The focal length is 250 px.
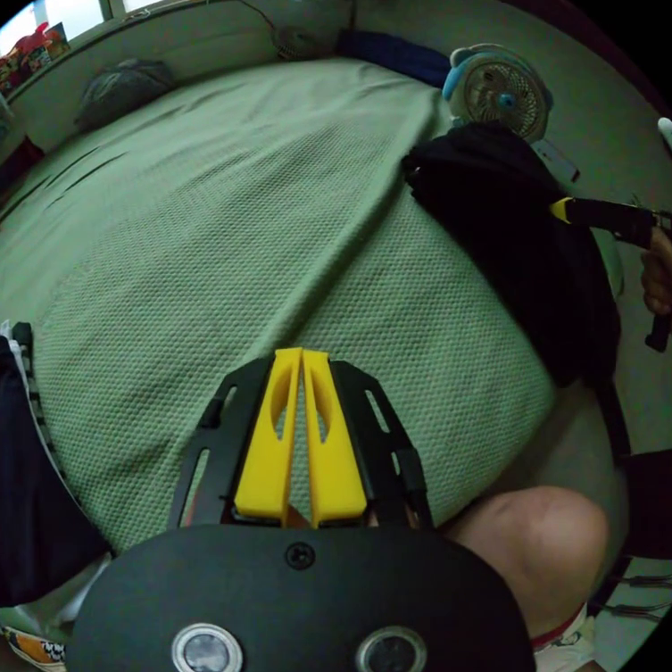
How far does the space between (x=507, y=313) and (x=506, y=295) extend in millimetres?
28

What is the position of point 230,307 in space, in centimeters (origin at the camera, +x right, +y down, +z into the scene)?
(-13.0, -3.8, 29.4)

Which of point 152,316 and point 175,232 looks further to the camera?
point 175,232

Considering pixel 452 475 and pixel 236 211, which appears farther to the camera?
pixel 236 211

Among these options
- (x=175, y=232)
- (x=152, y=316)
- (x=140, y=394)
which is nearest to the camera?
(x=140, y=394)

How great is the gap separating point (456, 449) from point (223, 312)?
329 mm

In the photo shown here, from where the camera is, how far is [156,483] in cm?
20.8

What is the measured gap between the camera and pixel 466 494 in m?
0.256

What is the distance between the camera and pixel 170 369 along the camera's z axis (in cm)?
25.3

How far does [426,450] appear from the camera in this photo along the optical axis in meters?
0.257

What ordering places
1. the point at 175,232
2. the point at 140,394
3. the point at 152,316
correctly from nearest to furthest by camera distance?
the point at 140,394 < the point at 152,316 < the point at 175,232

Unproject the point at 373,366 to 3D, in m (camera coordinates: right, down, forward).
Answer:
(0.043, 0.034, 0.286)

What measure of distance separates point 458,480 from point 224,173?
602mm

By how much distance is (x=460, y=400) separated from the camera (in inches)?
11.26

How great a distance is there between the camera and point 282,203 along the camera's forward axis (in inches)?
14.54

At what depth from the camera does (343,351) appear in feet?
0.945

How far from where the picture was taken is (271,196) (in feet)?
1.220

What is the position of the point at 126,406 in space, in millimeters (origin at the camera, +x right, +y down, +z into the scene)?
(-250, 78, 224)

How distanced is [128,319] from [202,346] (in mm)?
123

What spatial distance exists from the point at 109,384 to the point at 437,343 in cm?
42.4

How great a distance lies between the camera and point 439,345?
31.1cm

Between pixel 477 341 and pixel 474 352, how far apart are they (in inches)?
0.72

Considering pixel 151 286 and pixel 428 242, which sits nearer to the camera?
pixel 151 286
